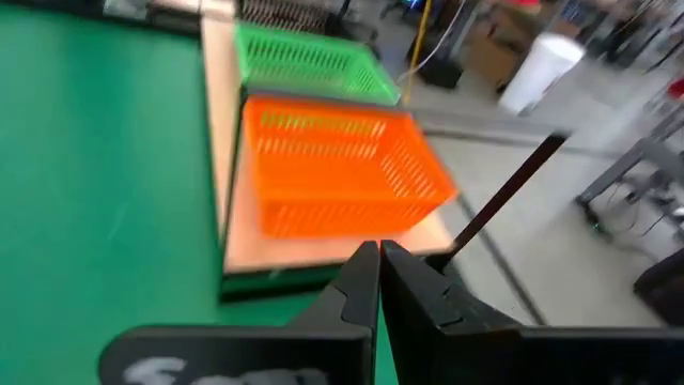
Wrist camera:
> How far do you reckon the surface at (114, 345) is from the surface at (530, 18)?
Around 3.7 metres.
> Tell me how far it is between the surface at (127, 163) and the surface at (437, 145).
Around 2.1 metres.
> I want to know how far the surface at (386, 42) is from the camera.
Around 3.2 metres.
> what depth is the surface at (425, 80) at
Around 2.9 metres.
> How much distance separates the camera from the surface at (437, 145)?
Around 2.2 metres.
